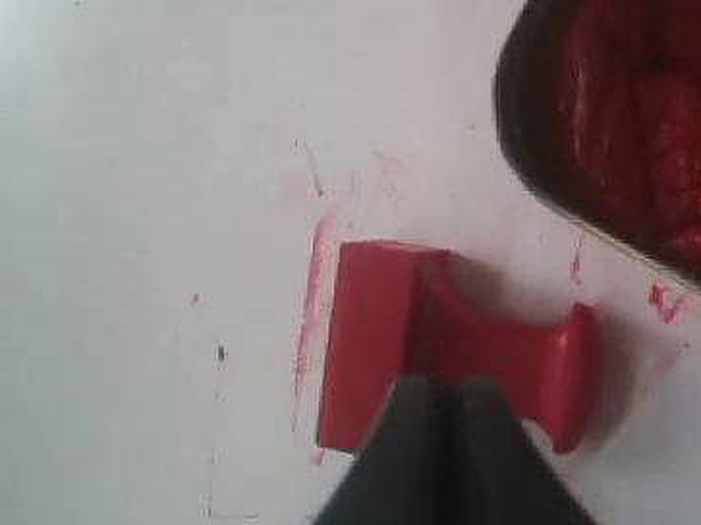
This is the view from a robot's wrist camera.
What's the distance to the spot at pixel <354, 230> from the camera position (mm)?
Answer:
It's roughly 207mm from the lens.
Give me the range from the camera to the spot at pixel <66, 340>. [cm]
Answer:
The camera is 25.1cm from the spot at pixel <66, 340>.
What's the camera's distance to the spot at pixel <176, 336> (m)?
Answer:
Somewhere near 0.232m.
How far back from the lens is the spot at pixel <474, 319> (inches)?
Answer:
7.2in.
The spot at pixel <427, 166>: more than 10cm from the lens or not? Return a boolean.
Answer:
True
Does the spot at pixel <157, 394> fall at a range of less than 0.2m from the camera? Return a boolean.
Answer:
False
